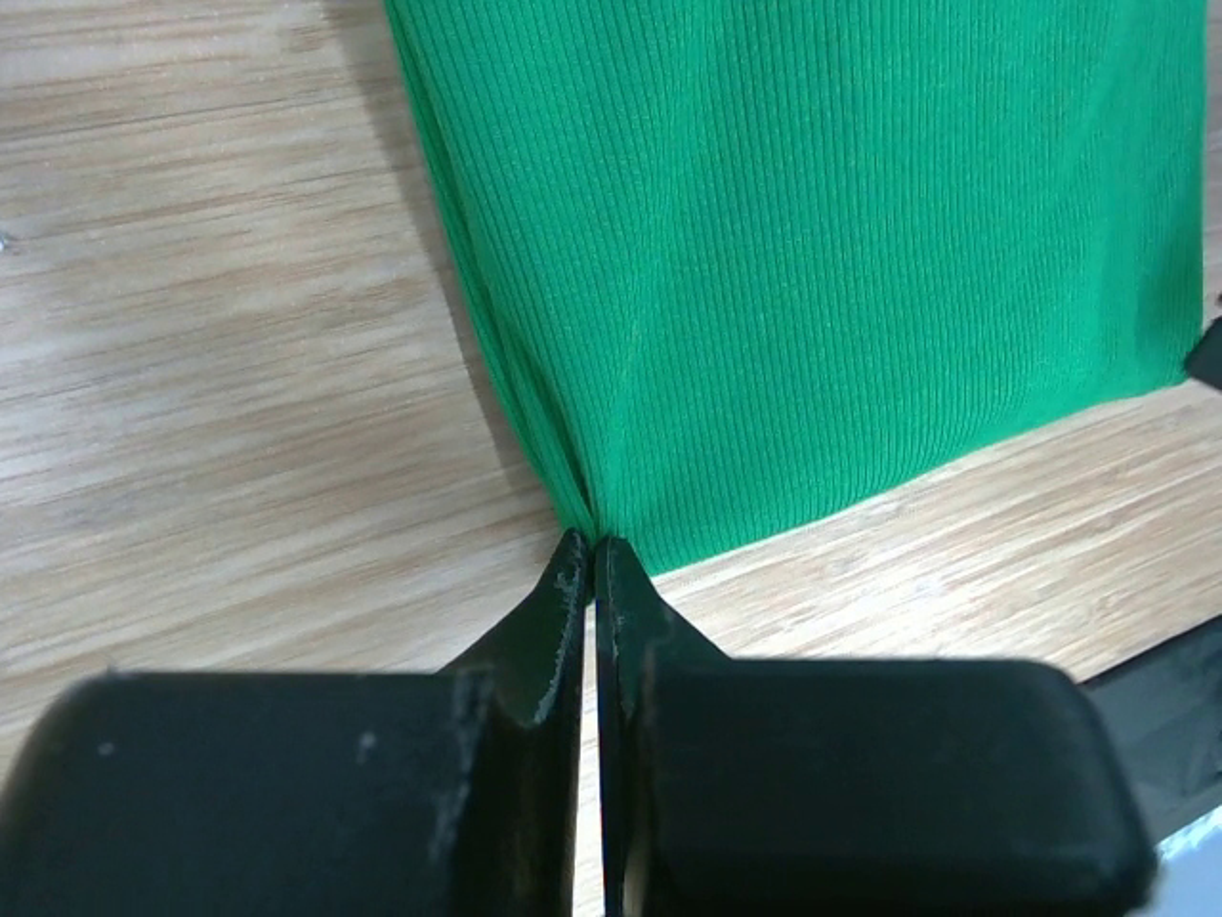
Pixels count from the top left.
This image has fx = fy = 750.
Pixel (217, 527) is 0 mm above the table.
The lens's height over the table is 133 mm.
